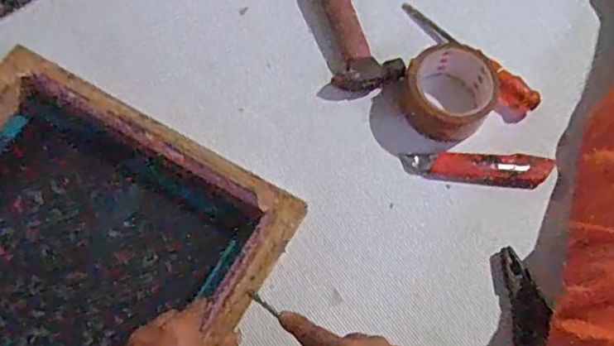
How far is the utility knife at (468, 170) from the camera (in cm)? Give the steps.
Edges: (400, 160), (551, 172)
True size across the line of sight ≈ 16.3 cm
Size in the image = sqrt((551 - 400)^2 + (172 - 160)^2) = 151 px
Focal length ≈ 570 px
Depth = focal length * true size / size in the image = 570 * 16.3 / 151 = 61.5 cm
